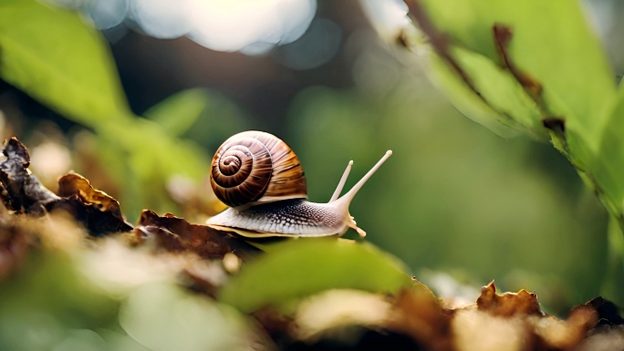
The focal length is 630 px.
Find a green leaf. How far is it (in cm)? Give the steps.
Position in the image: (314, 273)
Edge pixels: (221, 291), (400, 262)
Size in pixels = sqrt((400 - 221)**2 + (291 - 262)**2) = 181 px
Actual size ~ 5.2 cm
Depth = focal length * actual size / size in pixels = 630 * 5.2 / 181 = 18.1 cm
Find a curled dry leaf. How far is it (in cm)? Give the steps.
Position in the image: (189, 237)
Edge pixels: (137, 225), (257, 252)
Size in pixels = sqrt((257 - 137)**2 + (252 - 225)**2) = 123 px
Actual size ~ 4.0 cm
Depth = focal length * actual size / size in pixels = 630 * 4.0 / 123 = 20.5 cm
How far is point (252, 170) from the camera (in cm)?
28.5
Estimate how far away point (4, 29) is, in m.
0.284
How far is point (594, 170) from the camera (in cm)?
20.5
